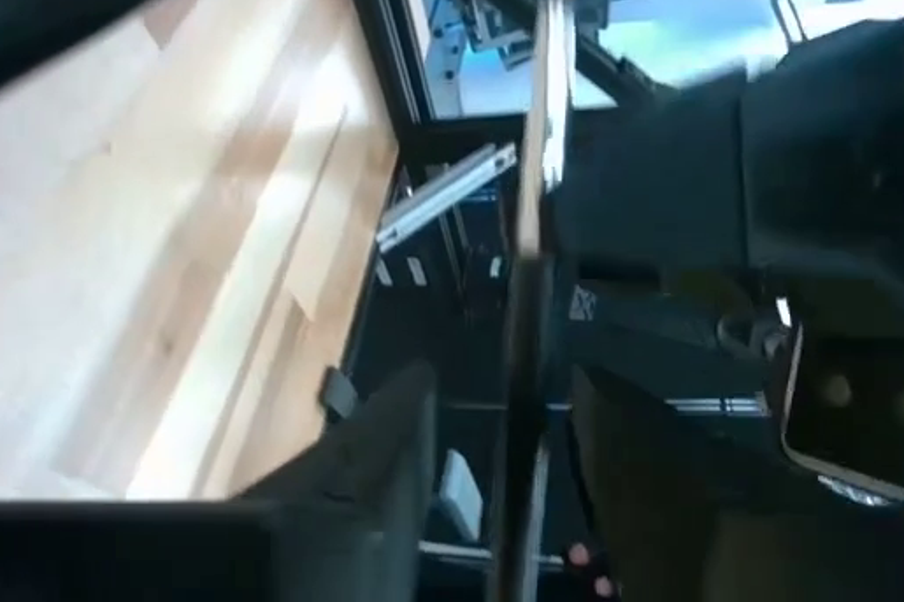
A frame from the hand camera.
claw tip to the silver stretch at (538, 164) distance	4 centimeters
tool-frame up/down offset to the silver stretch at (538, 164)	up: 4 centimeters
